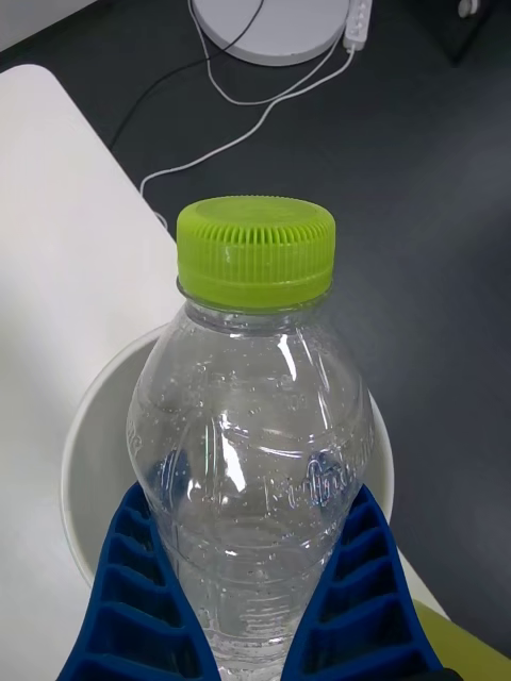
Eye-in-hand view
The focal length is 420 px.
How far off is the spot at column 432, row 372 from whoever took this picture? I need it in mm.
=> Roughly 1277 millimeters.
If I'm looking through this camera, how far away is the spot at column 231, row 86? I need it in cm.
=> Roughly 145.7 centimeters.
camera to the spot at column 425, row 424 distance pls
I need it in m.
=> Roughly 1.245 meters.
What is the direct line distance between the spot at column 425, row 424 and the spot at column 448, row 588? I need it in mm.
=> Roughly 455 millimeters.
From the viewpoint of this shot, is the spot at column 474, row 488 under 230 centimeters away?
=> Yep.
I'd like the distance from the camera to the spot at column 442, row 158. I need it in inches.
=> Roughly 56.3 inches.
